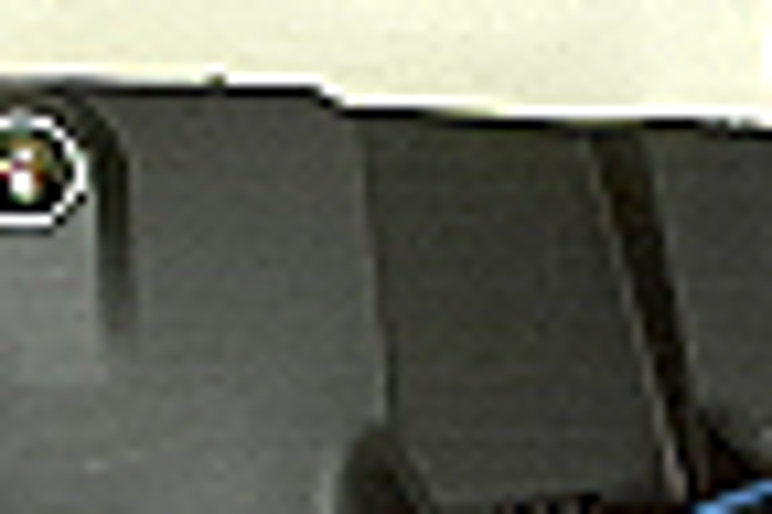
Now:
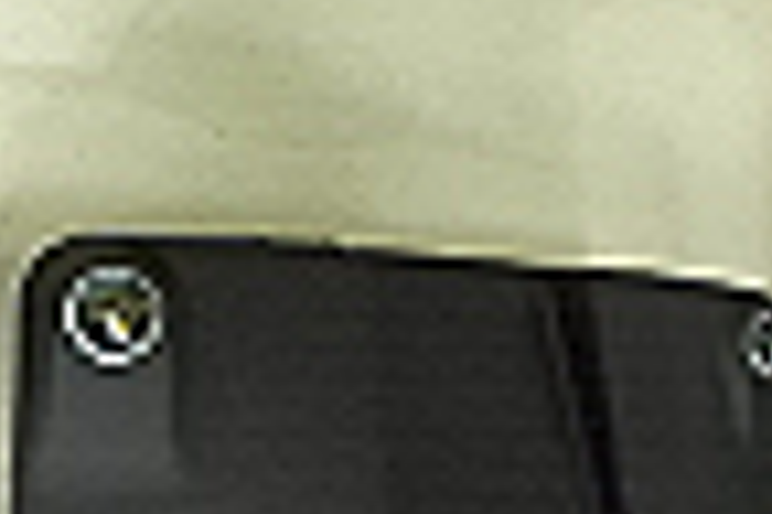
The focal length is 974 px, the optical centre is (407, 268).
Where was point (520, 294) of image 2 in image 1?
[558, 152]
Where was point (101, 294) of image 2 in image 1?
[4, 145]
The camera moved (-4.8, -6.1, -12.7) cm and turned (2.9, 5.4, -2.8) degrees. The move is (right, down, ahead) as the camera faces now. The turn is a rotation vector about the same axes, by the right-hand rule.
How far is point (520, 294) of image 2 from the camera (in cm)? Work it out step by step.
Same point in image 1: (558, 152)
Lens distortion: small
Corrected for the turn = (558, 152) rotated by (-2.9, -5.4, 2.8) degrees = (469, 208)
Shift in y = 208 - 294 = -86 px
Pixels from centre = 208 - 268 = -60 px
Depth = (focal length × move down - pixels from centre × move ahead) / shift = (974 × (-6.1) - (-60) × (-12.7)) / (-86) = (-5941.4 - 762) / (-86) = -6703.4 / (-86) = 77.9 cm
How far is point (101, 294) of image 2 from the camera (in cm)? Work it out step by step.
Same point in image 1: (4, 145)
Lens distortion: small
Corrected for the turn = (4, 145) rotated by (-2.9, -5.4, 2.8) degrees = (-100, 168)
Shift in x = -100 - 101 = -201 px
Pixels from centre = -100 - 407 = -507 px
Depth = (focal length × move right - pixels from centre × move ahead) / shift = (974 × (-4.8) - (-507) × (-12.7)) / (-201) = (-4675.2 - 6438.9) / (-201) = -11114.1 / (-201) = 55.3 cm
